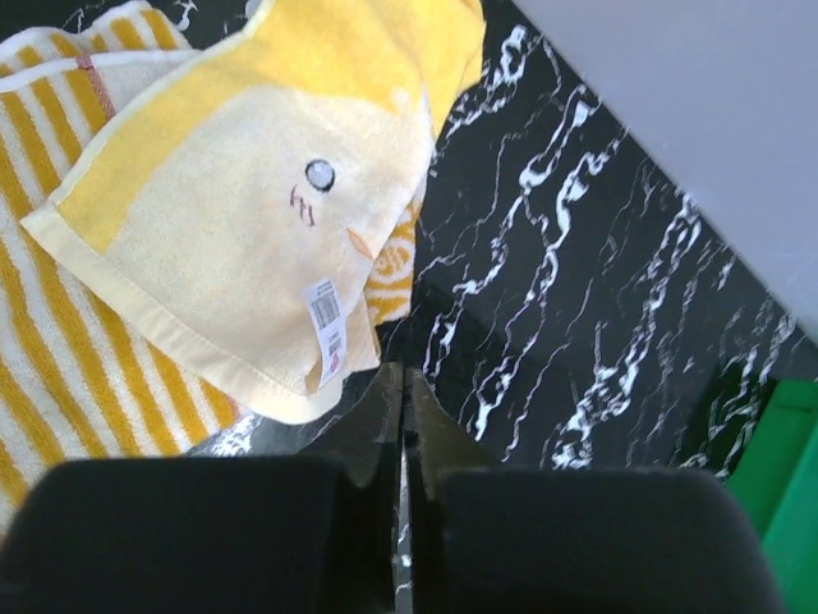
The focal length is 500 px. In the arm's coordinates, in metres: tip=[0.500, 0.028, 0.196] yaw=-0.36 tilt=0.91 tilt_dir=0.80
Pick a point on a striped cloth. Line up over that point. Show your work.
Striped cloth: pixel (90, 389)
Spot straight below the gripper: (298, 335)
Gap right in the picture ≈ -0.095 m
Gap up in the picture ≈ -0.024 m
Picture right, in the arm's axes = (cos(yaw), sin(yaw)) = (cos(-0.36), sin(-0.36)) = (0.936, -0.352)
Picture up, in the arm's axes = (-sin(yaw), cos(yaw)) = (0.352, 0.936)
Move = gap right × picture right + gap up × picture up = -0.095 × (0.936, -0.352) + (-0.024) × (0.352, 0.936) = (-0.097, 0.011) m
Goal = tip + move = (0.500, 0.028) + (-0.097, 0.011) = (0.403, 0.039) m
Length of the move = √((-0.097)² + 0.011²) = 0.098 m
Lined up to begin with (within 0.02 m)? 0.098 ≥ 0.02, so no
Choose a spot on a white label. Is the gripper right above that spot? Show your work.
White label: pixel (322, 297)
Spot straight below the gripper: (298, 335)
Gap right in the picture ≈ 0.013 m
Gap up in the picture ≈ 0.020 m
Picture right, in the arm's axes = (cos(yaw), sin(yaw)) = (cos(-0.36), sin(-0.36)) = (0.936, -0.352)
Picture up, in the arm's axes = (-sin(yaw), cos(yaw)) = (0.352, 0.936)
Move = gap right × picture right + gap up × picture up = 0.013 × (0.936, -0.352) + 0.020 × (0.352, 0.936) = (0.019, 0.014) m
Goal = tip + move = (0.500, 0.028) + (0.019, 0.014) = (0.519, 0.042) m
Length of the move = √(0.019² + 0.014²) = 0.024 m
Lined up (within 0.02 m)? 0.024 ≥ 0.02, so no
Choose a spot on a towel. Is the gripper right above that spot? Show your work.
Towel: pixel (231, 239)
Spot straight below the gripper: (298, 335)
Gap right in the picture ≈ -0.032 m
Gap up in the picture ≈ 0.048 m
Picture right, in the arm's axes = (cos(yaw), sin(yaw)) = (cos(-0.36), sin(-0.36)) = (0.936, -0.352)
Picture up, in the arm's axes = (-sin(yaw), cos(yaw)) = (0.352, 0.936)
Move = gap right × picture right + gap up × picture up = -0.032 × (0.936, -0.352) + 0.048 × (0.352, 0.936) = (-0.013, 0.056) m
Goal = tip + move = (0.500, 0.028) + (-0.013, 0.056) = (0.487, 0.084) m
Length of the move = √((-0.013)² + 0.056²) = 0.057 m
Lined up (within 0.02 m)? 0.057 ≥ 0.02, so no
